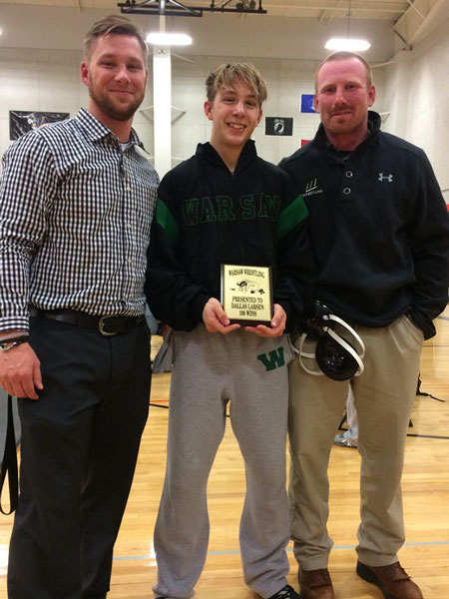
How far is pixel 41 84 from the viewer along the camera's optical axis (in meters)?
11.5

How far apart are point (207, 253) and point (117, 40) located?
0.74m

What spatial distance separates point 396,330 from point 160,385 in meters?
3.45

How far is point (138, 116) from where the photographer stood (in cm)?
1162

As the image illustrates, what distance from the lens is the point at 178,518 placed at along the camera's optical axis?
1.77 metres

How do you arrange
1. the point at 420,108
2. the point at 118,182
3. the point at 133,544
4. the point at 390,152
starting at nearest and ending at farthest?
1. the point at 118,182
2. the point at 390,152
3. the point at 133,544
4. the point at 420,108

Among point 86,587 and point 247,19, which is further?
point 247,19

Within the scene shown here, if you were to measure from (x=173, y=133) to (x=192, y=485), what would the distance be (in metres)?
11.1

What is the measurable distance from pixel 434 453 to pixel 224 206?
259 centimetres

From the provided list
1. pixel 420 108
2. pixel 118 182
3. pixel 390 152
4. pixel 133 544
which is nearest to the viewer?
pixel 118 182

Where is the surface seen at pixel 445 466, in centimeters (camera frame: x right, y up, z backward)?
(142, -107, -319)

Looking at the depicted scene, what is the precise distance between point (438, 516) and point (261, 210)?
6.24 ft

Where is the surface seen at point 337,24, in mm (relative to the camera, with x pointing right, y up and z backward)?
(2697, 6546, -11859)

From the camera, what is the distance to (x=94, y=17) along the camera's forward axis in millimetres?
11305

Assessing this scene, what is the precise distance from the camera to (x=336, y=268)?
5.95 feet

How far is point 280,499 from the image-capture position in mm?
1804

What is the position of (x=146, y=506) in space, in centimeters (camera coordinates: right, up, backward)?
(-42, -111, -266)

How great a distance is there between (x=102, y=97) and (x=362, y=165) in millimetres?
962

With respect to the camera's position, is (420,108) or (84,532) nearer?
(84,532)

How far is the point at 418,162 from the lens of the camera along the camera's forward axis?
1.89m

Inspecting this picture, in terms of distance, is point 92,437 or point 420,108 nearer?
point 92,437

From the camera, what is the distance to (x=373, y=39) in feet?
39.5

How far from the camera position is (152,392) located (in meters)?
4.74
